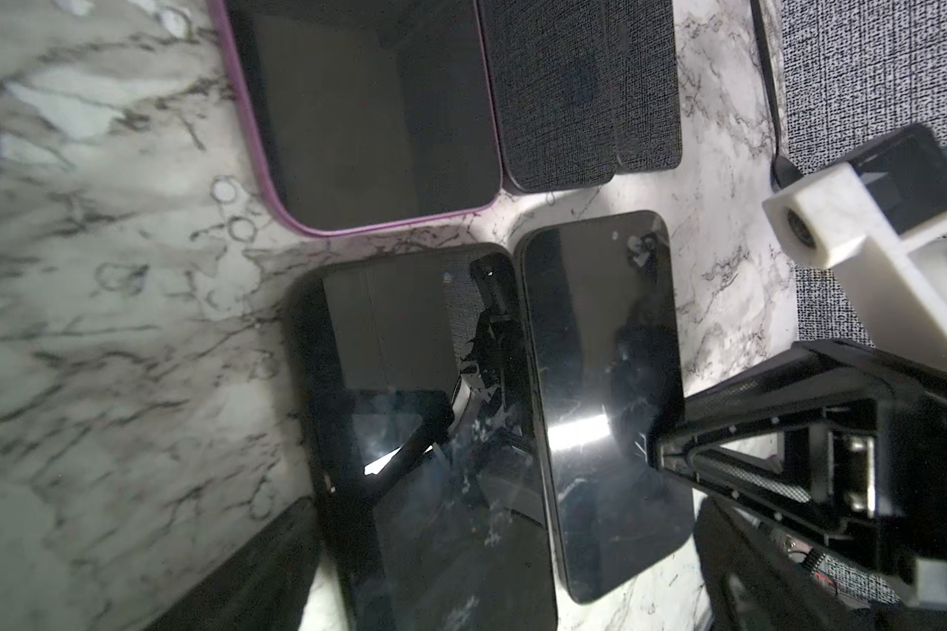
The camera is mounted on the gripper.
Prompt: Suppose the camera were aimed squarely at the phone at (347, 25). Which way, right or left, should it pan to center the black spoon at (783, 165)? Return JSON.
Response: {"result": "right"}

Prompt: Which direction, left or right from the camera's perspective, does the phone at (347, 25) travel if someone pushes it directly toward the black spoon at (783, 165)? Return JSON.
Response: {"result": "right"}

